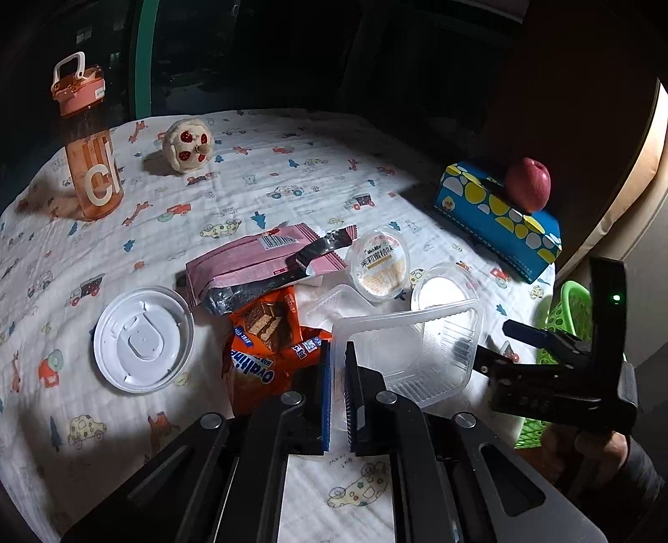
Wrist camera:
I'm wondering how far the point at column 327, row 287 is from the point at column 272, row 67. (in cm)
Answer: 61.1 centimeters
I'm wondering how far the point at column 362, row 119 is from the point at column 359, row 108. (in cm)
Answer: 8.1 centimeters
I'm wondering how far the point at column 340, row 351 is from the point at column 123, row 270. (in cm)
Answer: 24.5 centimeters
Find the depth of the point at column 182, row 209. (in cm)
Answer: 27.5 centimeters
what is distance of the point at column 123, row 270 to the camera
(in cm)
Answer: 20.4 centimeters
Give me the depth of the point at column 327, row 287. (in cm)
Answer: 23.4 centimeters
